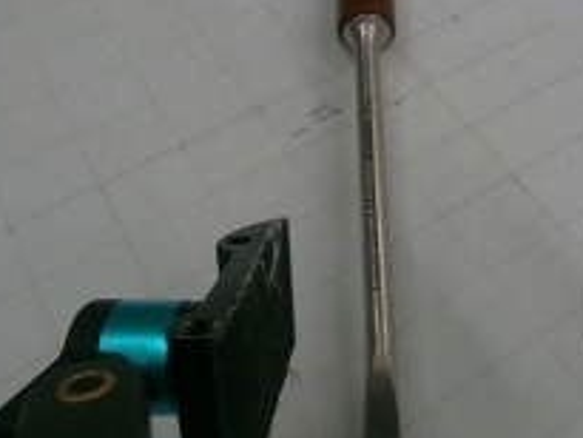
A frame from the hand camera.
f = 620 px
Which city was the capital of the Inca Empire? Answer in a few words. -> Cusco, in modern Peru
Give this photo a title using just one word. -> Robotics
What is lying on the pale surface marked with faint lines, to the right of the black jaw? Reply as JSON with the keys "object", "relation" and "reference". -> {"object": "metal tool with a brown handle", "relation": "on", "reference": "pale lined surface"}
Give me the range from the camera to pixel [66, 288]. Round it. Spell it out. -> sixteen centimetres
Work out how far the thin metal shaft at pixel [373, 186] is from the camera's viewpoint. Round it. Spell it out. -> sixteen centimetres
Would you say pixel [510, 49] is behind pixel [391, 265], depth-wise, from the camera's view? Write 1 for yes and 0 for no. -> 1
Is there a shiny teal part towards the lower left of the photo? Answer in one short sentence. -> Yes, there is a shiny teal part at the lower left.
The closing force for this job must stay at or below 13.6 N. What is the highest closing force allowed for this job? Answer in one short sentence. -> The highest closing force allowed is 13.6 N.
